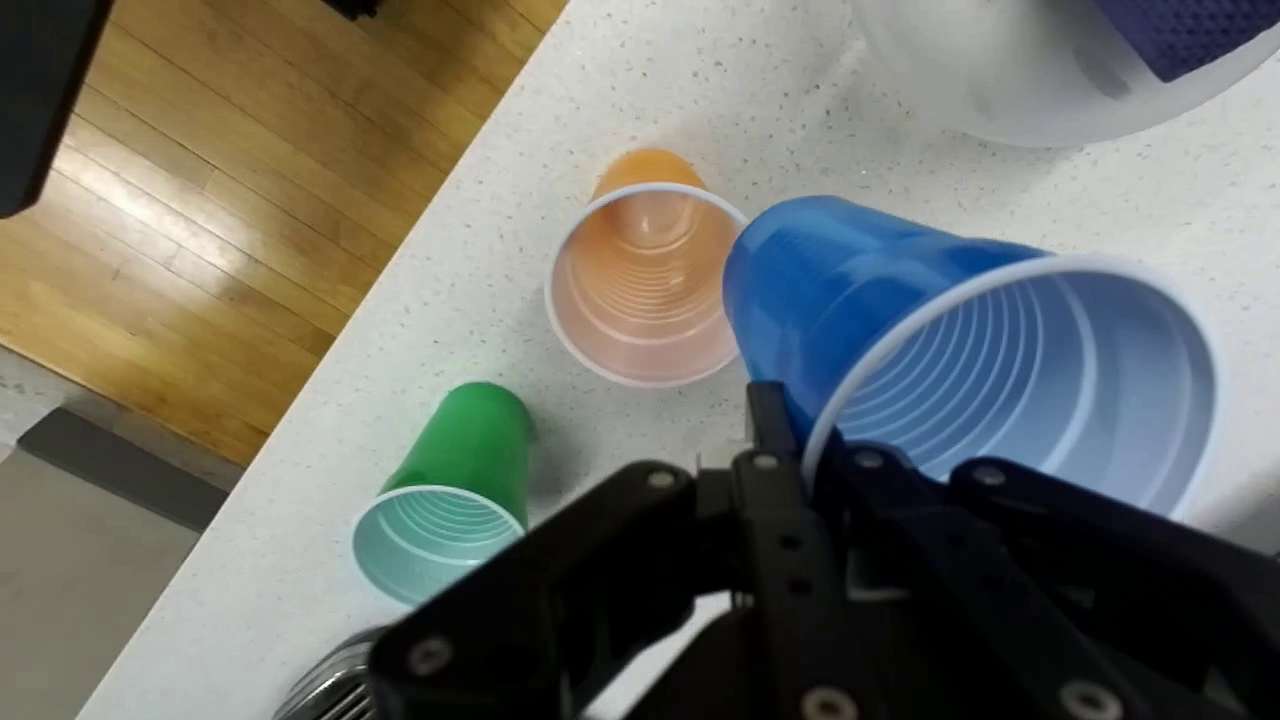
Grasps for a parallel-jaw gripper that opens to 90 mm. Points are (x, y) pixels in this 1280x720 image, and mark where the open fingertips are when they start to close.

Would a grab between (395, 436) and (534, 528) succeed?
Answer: Yes

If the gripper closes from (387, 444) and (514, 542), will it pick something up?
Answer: Yes

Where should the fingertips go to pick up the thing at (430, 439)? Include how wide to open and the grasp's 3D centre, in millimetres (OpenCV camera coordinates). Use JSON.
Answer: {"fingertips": [[359, 486], [528, 531]], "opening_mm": 90, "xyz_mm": [-105, 79, 386]}

